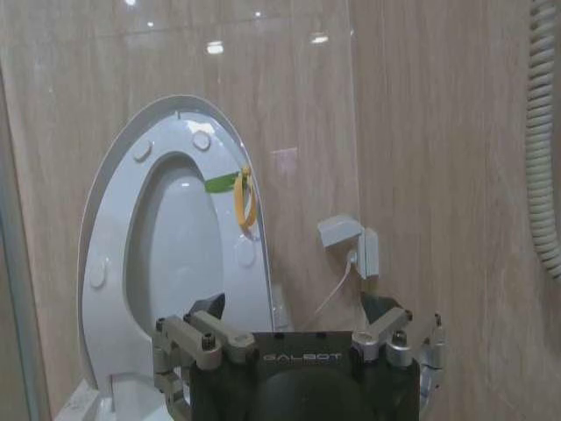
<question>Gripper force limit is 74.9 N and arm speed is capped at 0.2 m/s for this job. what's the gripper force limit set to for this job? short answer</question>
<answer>74.9 N</answer>
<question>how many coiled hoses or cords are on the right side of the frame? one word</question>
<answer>One</answer>
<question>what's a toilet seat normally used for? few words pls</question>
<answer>sitting on while using the toilet</answer>
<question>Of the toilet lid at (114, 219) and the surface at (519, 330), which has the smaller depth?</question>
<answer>the surface at (519, 330)</answer>
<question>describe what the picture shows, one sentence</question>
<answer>A black gripper with metal fingers is in front of a raised white toilet seat and lid, with a yellow and green strap on the seat, a beige wood-look wall behind, and a coiled cord on the right.</answer>
